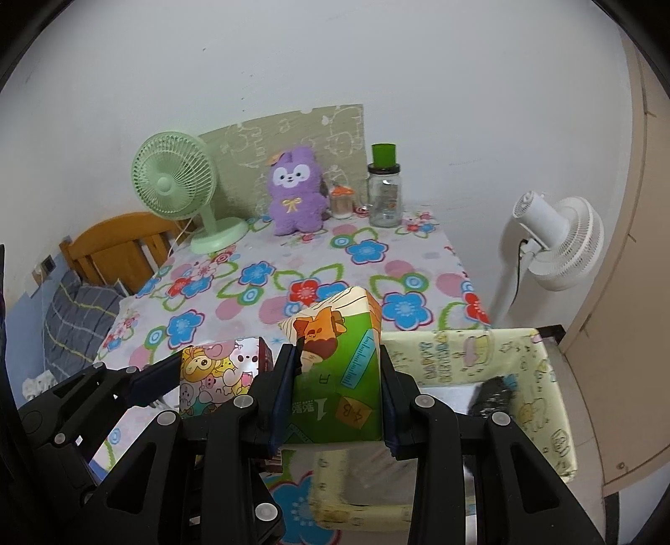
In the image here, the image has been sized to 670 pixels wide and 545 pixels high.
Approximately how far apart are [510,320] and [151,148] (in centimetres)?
136.4

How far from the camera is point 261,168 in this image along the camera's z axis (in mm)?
633

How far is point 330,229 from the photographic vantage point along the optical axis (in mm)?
592

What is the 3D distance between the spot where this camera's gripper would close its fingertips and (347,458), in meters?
0.138

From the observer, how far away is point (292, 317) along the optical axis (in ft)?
0.419

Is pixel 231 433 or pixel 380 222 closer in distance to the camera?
pixel 231 433

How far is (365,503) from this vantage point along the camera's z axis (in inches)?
6.33

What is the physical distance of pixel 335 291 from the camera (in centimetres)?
42.0

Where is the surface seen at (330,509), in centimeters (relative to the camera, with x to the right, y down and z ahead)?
(-0.2, 13.4, 11.3)

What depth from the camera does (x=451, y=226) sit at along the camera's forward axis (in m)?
0.696

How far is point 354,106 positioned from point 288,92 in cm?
17.0

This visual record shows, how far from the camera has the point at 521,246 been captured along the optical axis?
0.555 m

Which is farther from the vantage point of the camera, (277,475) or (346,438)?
(277,475)

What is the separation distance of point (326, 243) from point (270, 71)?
468 mm

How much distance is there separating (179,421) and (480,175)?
2.569 feet

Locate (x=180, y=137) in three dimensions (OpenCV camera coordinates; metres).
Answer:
(-0.305, -0.300, 0.385)

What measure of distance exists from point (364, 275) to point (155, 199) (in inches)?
18.83

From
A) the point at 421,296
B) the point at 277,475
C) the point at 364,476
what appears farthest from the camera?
the point at 421,296

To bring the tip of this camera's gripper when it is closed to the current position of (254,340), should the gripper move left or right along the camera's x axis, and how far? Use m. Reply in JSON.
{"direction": "left", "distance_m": 0.041}

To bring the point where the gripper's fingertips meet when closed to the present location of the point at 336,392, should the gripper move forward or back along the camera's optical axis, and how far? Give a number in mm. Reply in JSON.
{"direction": "back", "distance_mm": 38}

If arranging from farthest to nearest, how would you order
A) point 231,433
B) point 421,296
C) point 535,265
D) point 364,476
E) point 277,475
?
point 535,265 > point 421,296 > point 277,475 > point 364,476 > point 231,433

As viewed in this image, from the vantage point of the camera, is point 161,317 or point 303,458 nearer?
point 303,458

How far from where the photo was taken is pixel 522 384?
18.8cm

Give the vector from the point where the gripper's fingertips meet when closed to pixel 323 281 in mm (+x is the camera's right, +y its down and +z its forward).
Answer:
(-18, -46, 313)

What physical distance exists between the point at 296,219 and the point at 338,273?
196mm

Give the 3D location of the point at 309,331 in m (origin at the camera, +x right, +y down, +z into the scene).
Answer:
(-0.011, 0.020, 0.112)

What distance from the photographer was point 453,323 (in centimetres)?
33.6
